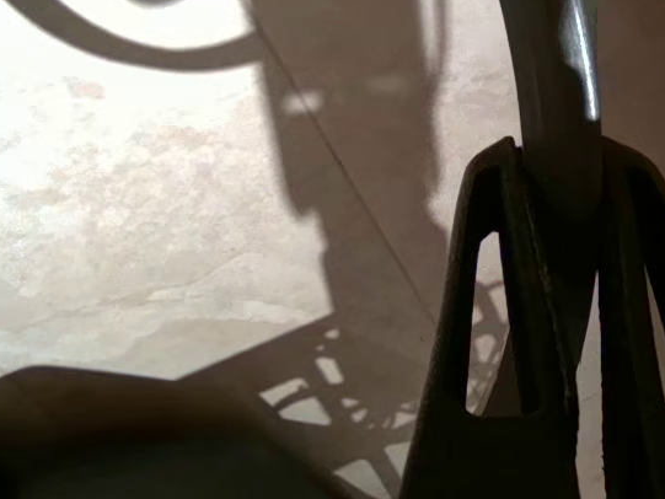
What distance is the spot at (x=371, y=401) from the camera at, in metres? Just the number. 0.771
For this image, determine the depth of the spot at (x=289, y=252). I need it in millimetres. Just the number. 662
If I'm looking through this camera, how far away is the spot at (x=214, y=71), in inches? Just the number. 22.4
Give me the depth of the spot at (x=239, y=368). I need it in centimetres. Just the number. 72.4
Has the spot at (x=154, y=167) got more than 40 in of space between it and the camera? no
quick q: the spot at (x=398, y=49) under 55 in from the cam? yes
